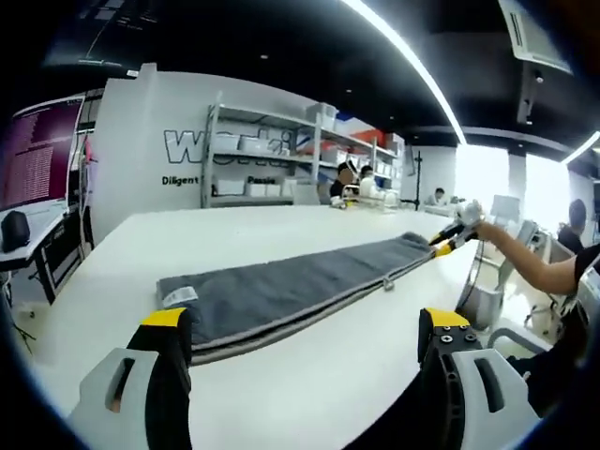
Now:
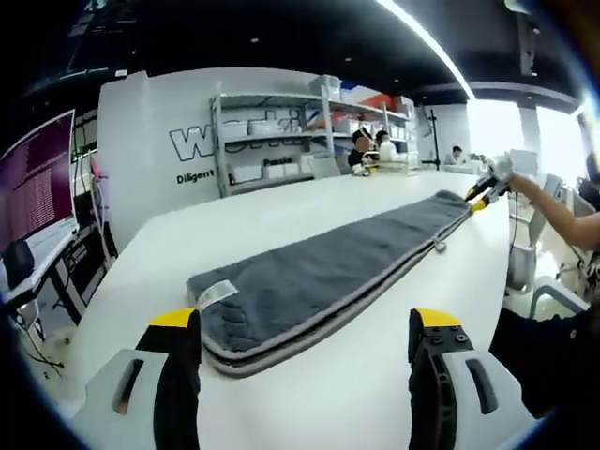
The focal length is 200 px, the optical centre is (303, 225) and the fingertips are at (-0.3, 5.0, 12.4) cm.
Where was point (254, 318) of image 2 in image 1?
[207, 321]
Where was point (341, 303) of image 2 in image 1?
[281, 321]
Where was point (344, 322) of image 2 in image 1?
[281, 336]
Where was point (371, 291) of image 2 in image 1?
[310, 315]
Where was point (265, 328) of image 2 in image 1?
[215, 330]
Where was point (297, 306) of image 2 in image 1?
[244, 317]
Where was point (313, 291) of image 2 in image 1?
[261, 308]
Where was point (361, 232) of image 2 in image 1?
[317, 262]
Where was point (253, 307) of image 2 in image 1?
[209, 312]
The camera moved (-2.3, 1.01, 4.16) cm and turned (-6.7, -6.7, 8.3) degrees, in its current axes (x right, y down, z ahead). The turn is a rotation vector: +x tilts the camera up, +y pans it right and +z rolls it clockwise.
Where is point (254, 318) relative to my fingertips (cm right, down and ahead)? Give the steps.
In image 1: (207, 321)
Lens distortion: too large to triangulate
Estimated depth ≈ 17.7 cm
Right of the camera ≈ -4.8 cm
Down from the camera ≈ 9.2 cm
From the fingertips = (right, down, depth) - fingertips = (-4.8, 9.2, 17.7) - (-0.3, 5.0, 12.4) = (-4.5, 4.2, 5.3) cm
Is that point where the fingertips would close? no
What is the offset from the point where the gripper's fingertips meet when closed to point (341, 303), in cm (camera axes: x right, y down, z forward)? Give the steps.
In image 1: (281, 321)
Lens distortion: too large to triangulate
Estimated depth ≈ 18.8 cm
Right of the camera ≈ 3.9 cm
Down from the camera ≈ 7.9 cm
From the fingertips = (right, down, depth) - fingertips = (3.9, 7.9, 18.8) - (-0.3, 5.0, 12.4) = (4.2, 2.9, 6.4) cm
Is that point where the fingertips would close? no
